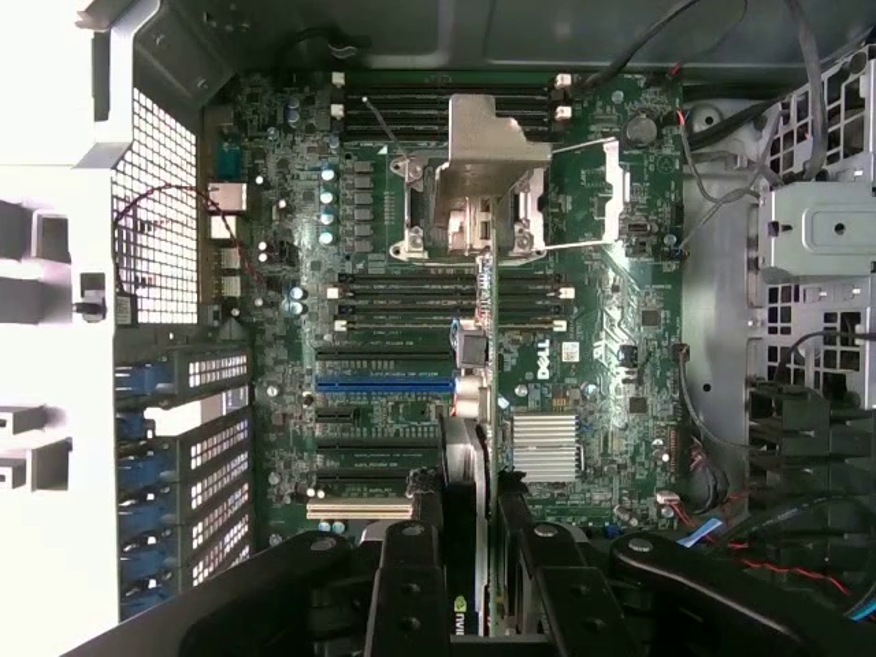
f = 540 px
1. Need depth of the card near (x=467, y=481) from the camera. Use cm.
Its depth is about 14.3 centimeters.
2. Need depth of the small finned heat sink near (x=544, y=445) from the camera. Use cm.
Its depth is about 35.5 centimeters.
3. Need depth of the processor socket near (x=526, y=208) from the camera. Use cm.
Its depth is about 34.8 centimeters.
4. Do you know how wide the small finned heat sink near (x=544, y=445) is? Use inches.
That'd be about 1.6 inches.
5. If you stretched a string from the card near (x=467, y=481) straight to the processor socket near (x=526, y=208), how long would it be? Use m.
It's about 0.243 meters.
